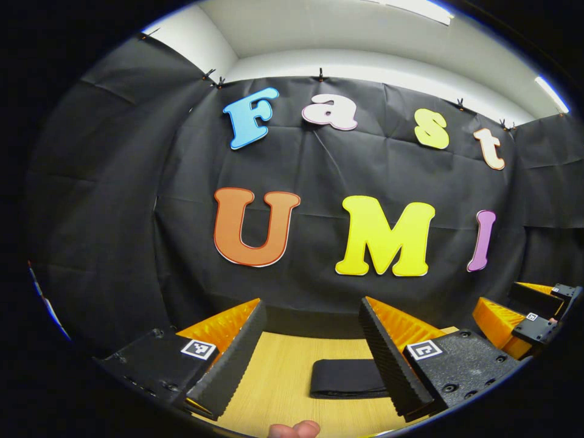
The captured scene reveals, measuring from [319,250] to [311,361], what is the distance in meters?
0.442

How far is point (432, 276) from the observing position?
0.555 metres

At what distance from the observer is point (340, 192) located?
0.625m

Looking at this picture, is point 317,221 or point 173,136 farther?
point 173,136

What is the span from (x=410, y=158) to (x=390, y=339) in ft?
2.438

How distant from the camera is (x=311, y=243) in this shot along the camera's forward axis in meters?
0.620

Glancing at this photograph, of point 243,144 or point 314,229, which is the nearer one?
point 314,229

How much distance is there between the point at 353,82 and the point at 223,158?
2.421 feet

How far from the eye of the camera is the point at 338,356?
0.506 m

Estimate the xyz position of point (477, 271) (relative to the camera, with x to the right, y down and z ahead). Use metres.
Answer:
(0.812, 0.265, 0.538)

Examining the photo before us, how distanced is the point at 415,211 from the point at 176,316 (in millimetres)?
1093

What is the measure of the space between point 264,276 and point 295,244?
163 millimetres

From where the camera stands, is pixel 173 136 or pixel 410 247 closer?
pixel 410 247

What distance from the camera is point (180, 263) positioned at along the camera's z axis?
0.659 meters

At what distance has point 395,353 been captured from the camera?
2.15 inches

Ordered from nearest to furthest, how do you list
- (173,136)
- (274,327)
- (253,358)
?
(253,358)
(274,327)
(173,136)

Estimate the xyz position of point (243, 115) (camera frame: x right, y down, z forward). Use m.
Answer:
(-0.239, -0.534, 0.762)

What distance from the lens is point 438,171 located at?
596 mm

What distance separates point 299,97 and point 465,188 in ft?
2.850

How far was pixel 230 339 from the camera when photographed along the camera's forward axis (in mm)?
81

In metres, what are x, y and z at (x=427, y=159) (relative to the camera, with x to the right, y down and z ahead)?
(0.524, -0.278, 0.598)

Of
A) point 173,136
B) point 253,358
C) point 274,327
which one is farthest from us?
point 173,136

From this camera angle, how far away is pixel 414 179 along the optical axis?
23.47 inches
